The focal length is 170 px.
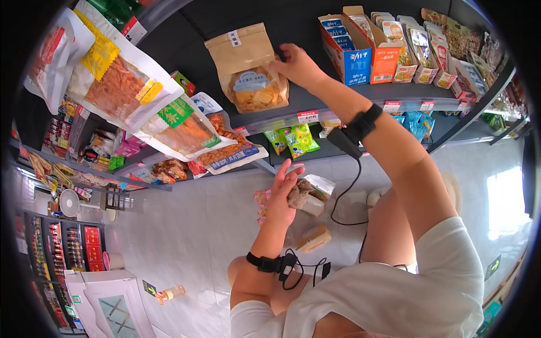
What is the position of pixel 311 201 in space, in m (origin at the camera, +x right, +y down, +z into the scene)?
(0.147, 0.100, 0.650)

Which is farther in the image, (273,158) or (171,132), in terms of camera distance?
(273,158)

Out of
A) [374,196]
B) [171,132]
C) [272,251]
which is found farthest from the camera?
[374,196]

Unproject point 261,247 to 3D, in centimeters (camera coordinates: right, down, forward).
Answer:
(-2.5, 16.1, 36.5)

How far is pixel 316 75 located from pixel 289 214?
295 mm

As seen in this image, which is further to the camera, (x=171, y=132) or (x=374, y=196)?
(x=374, y=196)

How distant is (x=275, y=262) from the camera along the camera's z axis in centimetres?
36.2

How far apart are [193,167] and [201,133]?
68.3 centimetres

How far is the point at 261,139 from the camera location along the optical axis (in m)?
0.830

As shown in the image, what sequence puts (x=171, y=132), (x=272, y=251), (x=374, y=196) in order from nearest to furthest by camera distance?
1. (x=171, y=132)
2. (x=272, y=251)
3. (x=374, y=196)

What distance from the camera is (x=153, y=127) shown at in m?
0.267

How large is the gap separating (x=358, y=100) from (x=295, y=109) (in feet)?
0.615

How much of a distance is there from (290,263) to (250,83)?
419 millimetres

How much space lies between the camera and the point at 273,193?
0.387 meters

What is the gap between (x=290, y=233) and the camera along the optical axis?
878 mm

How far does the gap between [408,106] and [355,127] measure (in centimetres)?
24.8

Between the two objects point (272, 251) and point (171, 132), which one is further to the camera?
point (272, 251)

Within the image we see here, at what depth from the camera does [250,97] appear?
14.95 inches

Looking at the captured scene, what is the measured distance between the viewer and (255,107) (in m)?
0.419

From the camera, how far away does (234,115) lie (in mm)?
470

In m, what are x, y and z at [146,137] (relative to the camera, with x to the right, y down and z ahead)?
(-0.269, -0.082, 0.289)

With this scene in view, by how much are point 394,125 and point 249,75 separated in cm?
30.8

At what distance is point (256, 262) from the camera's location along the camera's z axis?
35.6cm
